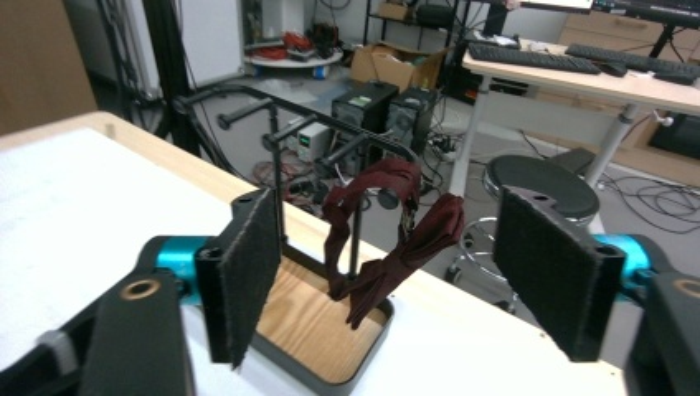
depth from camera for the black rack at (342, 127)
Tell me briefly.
Roughly 10.3 in.

